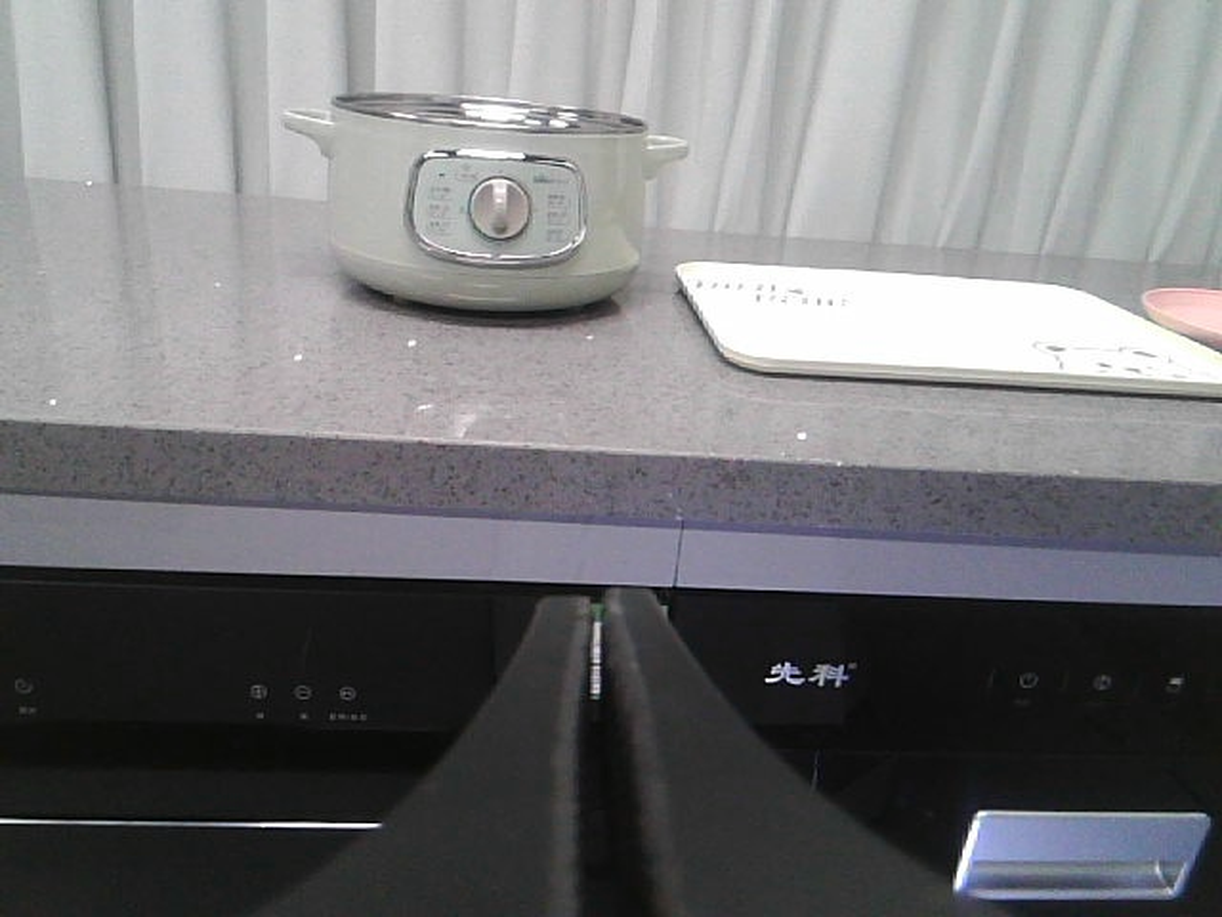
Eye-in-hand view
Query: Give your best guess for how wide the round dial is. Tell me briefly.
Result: Something like 40 millimeters.
